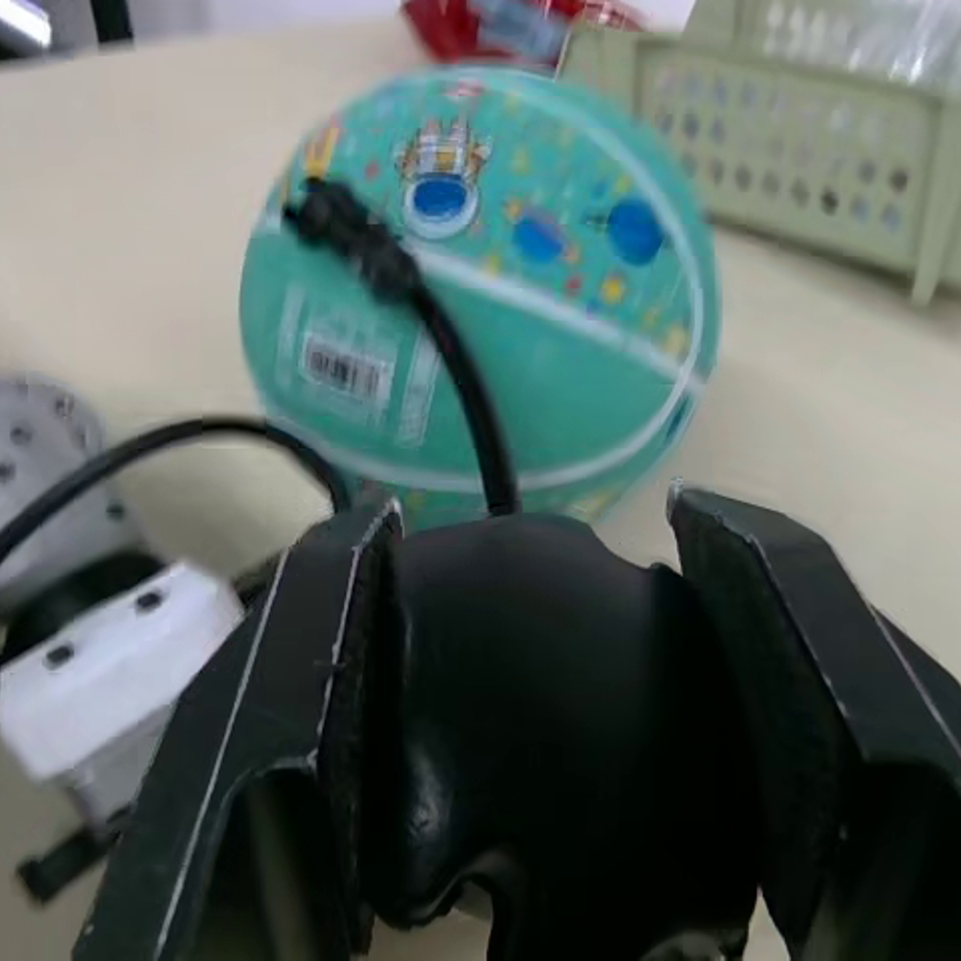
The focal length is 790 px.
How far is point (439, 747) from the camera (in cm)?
6.8
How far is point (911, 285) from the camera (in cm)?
47.6
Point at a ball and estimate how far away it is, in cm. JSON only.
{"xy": [545, 211], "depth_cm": 22.0}
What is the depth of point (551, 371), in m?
0.221
